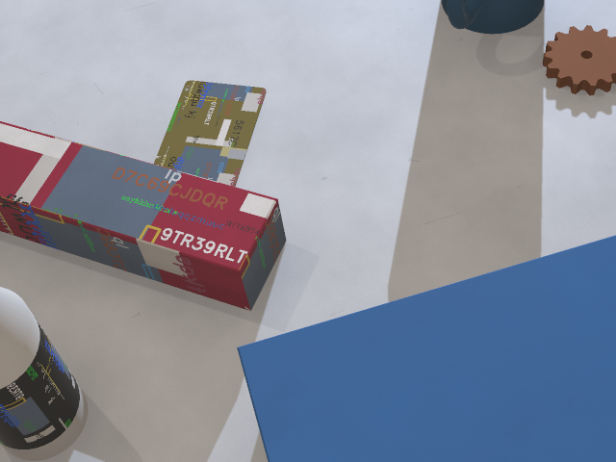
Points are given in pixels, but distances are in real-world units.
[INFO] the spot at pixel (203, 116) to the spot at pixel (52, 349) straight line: 20.6 centimetres
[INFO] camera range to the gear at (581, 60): 60.2 centimetres
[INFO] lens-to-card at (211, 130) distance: 61.0 centimetres
